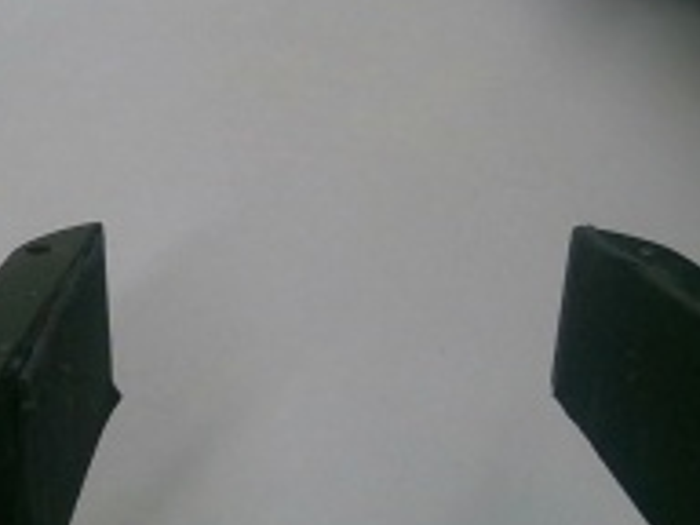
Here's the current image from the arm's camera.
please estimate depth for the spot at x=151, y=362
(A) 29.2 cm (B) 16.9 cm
B
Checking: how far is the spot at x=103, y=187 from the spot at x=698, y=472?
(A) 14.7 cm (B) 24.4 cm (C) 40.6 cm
A
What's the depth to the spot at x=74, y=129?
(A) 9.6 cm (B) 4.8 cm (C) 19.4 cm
C
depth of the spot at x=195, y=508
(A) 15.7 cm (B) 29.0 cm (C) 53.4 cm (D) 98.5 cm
A
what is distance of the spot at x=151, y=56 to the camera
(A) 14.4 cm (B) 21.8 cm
B
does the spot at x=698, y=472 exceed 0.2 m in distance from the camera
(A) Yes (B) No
B
